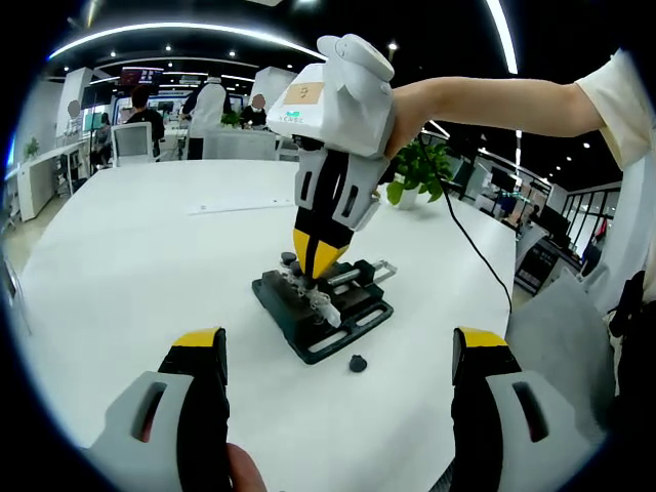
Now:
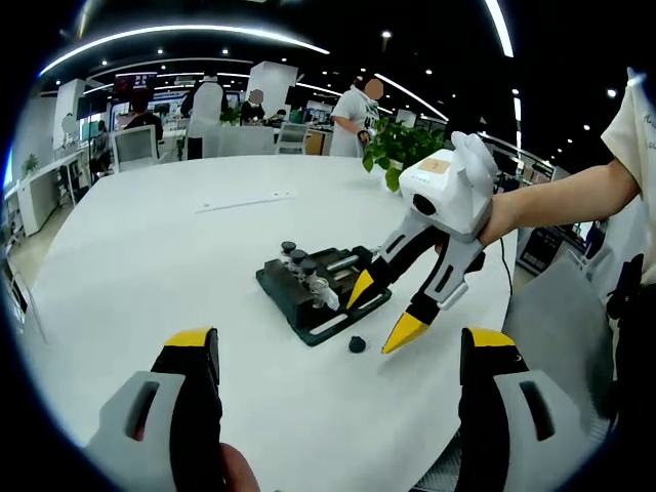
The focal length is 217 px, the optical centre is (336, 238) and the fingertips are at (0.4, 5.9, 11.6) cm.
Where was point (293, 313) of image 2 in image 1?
[291, 329]
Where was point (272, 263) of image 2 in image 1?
[270, 274]
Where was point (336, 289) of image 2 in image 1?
[338, 305]
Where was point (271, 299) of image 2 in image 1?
[267, 312]
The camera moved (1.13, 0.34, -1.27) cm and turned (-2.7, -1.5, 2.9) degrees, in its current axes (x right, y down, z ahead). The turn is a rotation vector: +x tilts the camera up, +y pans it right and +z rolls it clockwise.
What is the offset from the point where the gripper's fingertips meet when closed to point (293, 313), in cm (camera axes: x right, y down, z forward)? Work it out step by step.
Same point in image 1: (291, 329)
Lens distortion: too large to triangulate
Depth ≈ 22.1 cm
Right of the camera ≈ -4.6 cm
Down from the camera ≈ 8.1 cm
Offset = (right, down, depth) − fingertips = (-4.6, 8.1, 22.1) − (0.4, 5.9, 11.6) = (-5.0, 2.2, 10.5) cm
Between the fingers? no
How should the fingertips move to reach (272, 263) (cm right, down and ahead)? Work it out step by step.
Same point in image 1: (270, 274)
Lens distortion: small
Without the rotation = (270, 274) rotated by (2.7, 1.5, -2.9) degrees = (278, 266)
Disparity in x = 278 − 272 = 6 px, too small to triangulate
Depth ≈ 25.9 cm
Right of the camera ≈ -8.0 cm
Down from the camera ≈ 3.2 cm
Offset = (right, down, depth) − fingertips = (-8.0, 3.2, 25.9) − (0.4, 5.9, 11.6) = (-8.4, -2.7, 14.3) cm
Between the fingers? no
